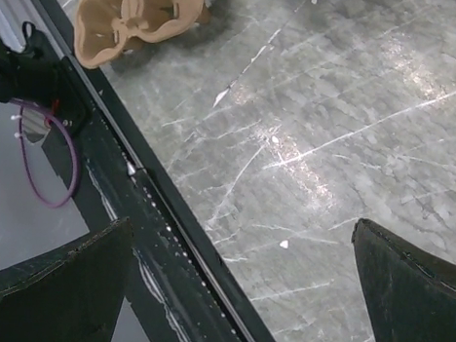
If the end effector travels 10 cm straight along where it's pointed, does it stop short of the brown pulp cup carrier near [124, 14]? Yes or no? Yes.
L/R offset to the brown pulp cup carrier near [124, 14] from the tips? 15.7 cm left.
